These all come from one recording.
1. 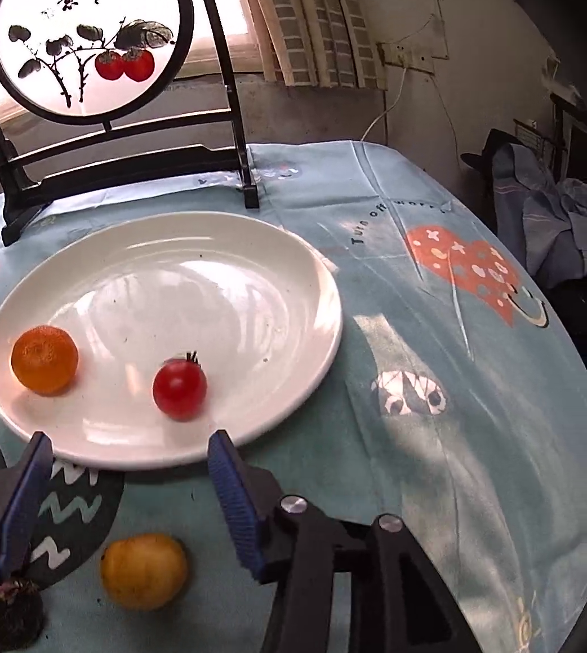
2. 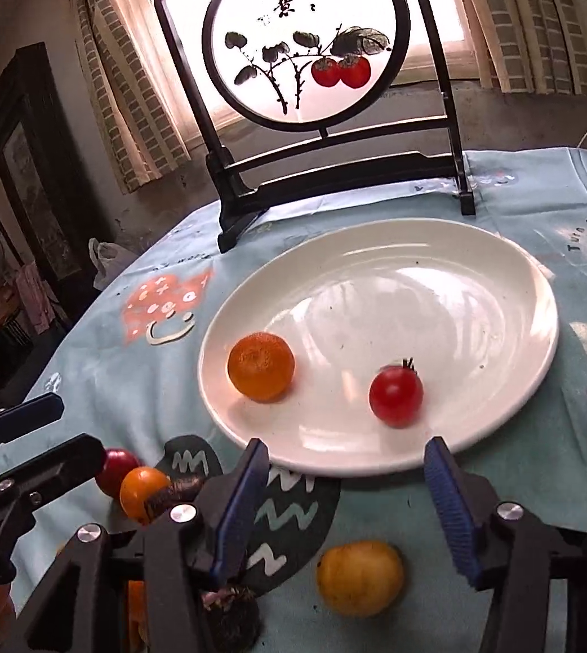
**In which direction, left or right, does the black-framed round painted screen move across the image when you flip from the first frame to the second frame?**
right

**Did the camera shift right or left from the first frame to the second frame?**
left

